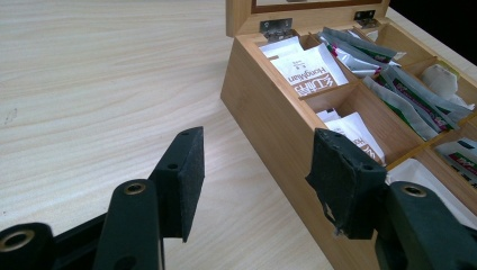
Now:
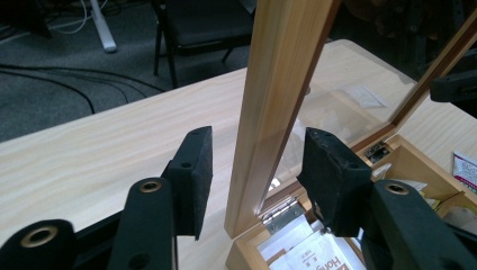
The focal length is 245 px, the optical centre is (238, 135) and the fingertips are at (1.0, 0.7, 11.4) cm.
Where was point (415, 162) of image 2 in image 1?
[401, 37]
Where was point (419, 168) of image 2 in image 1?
[403, 41]
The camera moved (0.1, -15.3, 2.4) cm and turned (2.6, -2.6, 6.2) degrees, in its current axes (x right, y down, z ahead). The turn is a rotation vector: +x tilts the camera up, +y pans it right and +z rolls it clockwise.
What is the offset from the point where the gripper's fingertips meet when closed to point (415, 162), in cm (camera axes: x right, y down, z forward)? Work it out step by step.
Same point in image 1: (401, 37)
Lens distortion: small
With the camera's turn undone = (401, 37) rotated by (-2.6, 2.6, -6.2) degrees = (403, 29)
Shift in y = 29 - 162 = -133 px
Pixels from centre = 29 - 135 = -106 px
Depth = (focal length * move down - pixels from centre * move ahead) / shift = (245 * (-15.3) - (-106) * 2.4) / (-133) = (-3748.5 - (-254.4)) / (-133) = -3494.1 / (-133) = 26.3 cm
Right of the camera: about 19.2 cm
Down from the camera: about 3.0 cm
From the fingertips = (right, down, depth) - fingertips = (19.2, 3.0, 26.3) - (1.0, 0.7, 11.4) = (18.2, 2.3, 14.9) cm
Would the fingertips close on that exact spot? no
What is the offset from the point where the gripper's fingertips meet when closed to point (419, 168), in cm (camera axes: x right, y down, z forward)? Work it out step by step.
Same point in image 1: (403, 41)
Lens distortion: small
With the camera's turn undone = (403, 41) rotated by (-2.6, 2.6, -6.2) degrees = (406, 33)
Shift in y = 33 - 168 = -135 px
Pixels from centre = 33 - 135 = -102 px
Depth = (focal length * move down - pixels from centre * move ahead) / shift = (245 * (-15.3) - (-102) * 2.4) / (-135) = (-3748.5 - (-244.8)) / (-135) = -3503.7 / (-135) = 26.0 cm
Right of the camera: about 19.4 cm
Down from the camera: about 3.5 cm
From the fingertips = (right, down, depth) - fingertips = (19.4, 3.5, 26.0) - (1.0, 0.7, 11.4) = (18.4, 2.8, 14.6) cm
Would the fingertips close on that exact spot? no
